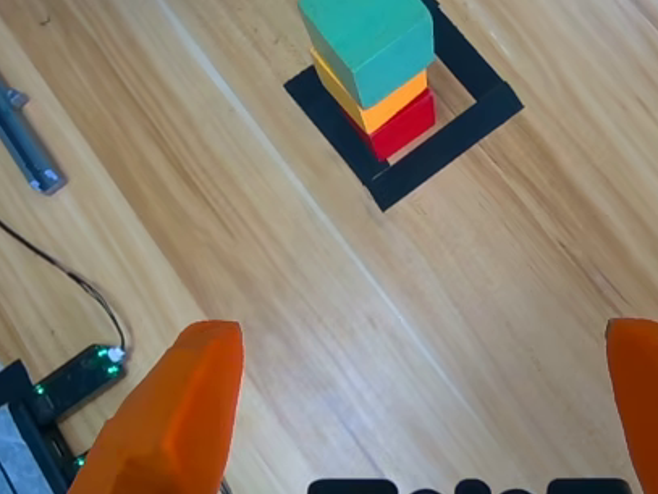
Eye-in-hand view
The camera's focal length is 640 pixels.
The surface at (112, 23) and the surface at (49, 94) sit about 6 cm from each other.
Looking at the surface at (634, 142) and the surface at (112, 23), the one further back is the surface at (112, 23).
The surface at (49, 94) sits 43 cm from the camera.
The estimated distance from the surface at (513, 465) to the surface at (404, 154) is 19 cm.
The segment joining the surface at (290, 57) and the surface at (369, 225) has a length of 12 cm.
